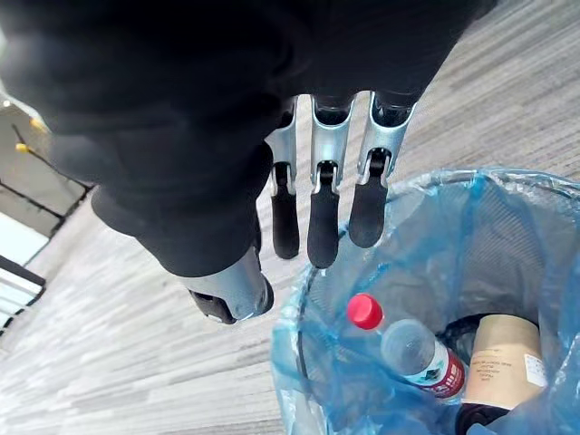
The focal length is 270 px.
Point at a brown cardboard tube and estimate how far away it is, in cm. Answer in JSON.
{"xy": [507, 362], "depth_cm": 26.9}
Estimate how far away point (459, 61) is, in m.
0.73
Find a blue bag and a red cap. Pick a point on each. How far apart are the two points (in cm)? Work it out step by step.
Blue bag: pixel (507, 236), depth ≈ 22.4 cm
Red cap: pixel (366, 311), depth ≈ 25.4 cm
Difference across the image ≈ 12.8 cm
Depth difference = 25.4 - 22.4 = 3.0 cm
Total distance = √(difference across the image² + depth difference²) = √(12.8² + 3.0²) = 13.1 cm
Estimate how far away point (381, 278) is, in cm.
29.0
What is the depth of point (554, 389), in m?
0.15
